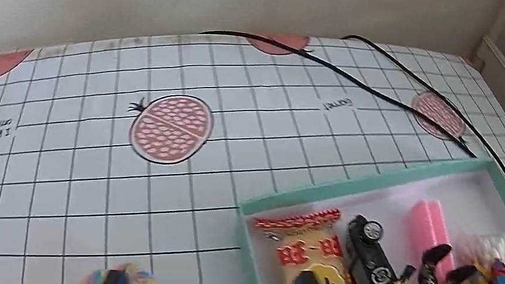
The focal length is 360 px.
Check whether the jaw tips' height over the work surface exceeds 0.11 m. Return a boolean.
false
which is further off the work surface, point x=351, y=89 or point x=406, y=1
point x=406, y=1
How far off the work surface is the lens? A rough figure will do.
0.21 m
